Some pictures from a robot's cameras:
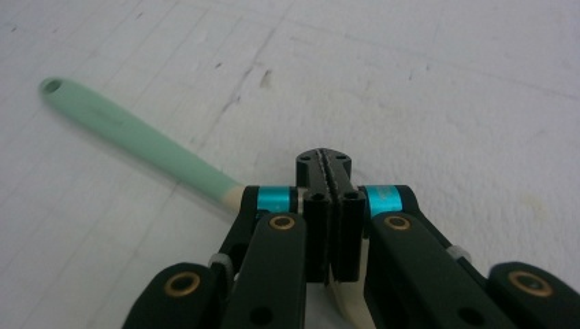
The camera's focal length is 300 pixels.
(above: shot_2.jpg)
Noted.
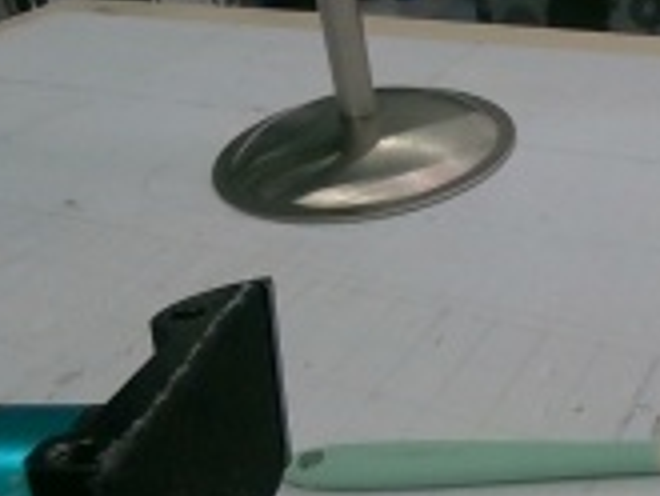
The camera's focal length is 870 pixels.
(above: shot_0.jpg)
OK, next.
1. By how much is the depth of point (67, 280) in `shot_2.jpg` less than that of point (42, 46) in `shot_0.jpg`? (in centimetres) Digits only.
59.2
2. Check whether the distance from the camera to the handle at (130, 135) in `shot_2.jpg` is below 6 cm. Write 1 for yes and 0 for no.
0
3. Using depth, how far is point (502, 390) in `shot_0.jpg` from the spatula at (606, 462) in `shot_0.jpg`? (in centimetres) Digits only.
4.5
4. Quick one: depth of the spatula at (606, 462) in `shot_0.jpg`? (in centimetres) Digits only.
22.7
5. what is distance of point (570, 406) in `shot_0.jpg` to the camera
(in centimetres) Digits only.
25.2
